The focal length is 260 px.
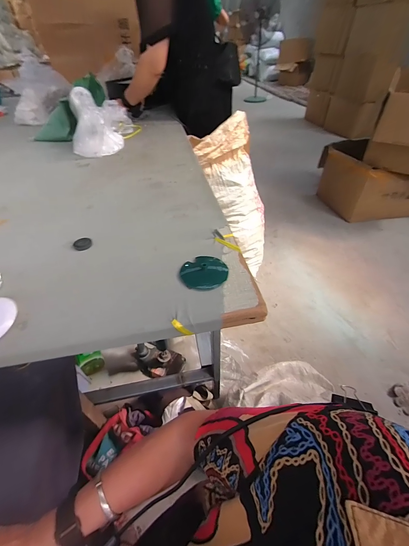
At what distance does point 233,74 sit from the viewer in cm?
99.5

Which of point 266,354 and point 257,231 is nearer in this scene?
point 266,354

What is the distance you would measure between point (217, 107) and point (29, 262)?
99.5 centimetres

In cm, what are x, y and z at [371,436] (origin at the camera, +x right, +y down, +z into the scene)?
(10.8, 10.6, 16.8)

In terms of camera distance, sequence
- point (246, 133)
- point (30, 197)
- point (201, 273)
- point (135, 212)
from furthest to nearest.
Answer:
1. point (246, 133)
2. point (30, 197)
3. point (135, 212)
4. point (201, 273)

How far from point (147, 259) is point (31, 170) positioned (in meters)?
0.548

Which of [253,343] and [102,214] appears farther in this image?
[253,343]

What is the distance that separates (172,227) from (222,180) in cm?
62.4

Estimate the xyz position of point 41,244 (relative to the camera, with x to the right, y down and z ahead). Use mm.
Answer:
(-304, -53, 480)

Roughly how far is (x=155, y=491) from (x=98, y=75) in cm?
164.2

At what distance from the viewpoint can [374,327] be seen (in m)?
1.094

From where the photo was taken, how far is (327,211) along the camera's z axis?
1.792 m

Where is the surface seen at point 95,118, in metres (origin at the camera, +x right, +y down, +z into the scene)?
(-0.319, -0.454, 0.755)

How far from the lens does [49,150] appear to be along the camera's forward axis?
33.52 inches

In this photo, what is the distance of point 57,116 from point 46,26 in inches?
28.08

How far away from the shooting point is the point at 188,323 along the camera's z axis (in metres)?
0.344

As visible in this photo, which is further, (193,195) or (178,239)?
(193,195)

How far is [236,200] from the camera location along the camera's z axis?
3.582 ft

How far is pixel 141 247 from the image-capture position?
46.2 centimetres

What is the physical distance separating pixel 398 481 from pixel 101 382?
992 mm

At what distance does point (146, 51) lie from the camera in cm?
85.8

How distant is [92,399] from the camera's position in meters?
0.742

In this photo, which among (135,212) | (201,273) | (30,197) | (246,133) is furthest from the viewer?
(246,133)
